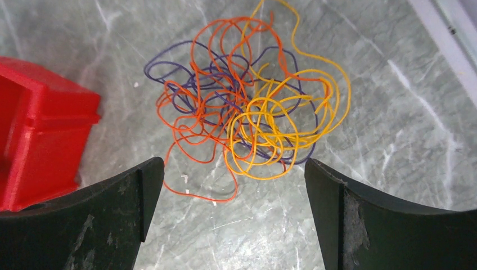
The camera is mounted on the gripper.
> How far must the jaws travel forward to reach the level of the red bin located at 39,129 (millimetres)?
54 mm
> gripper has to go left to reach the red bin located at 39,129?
Yes
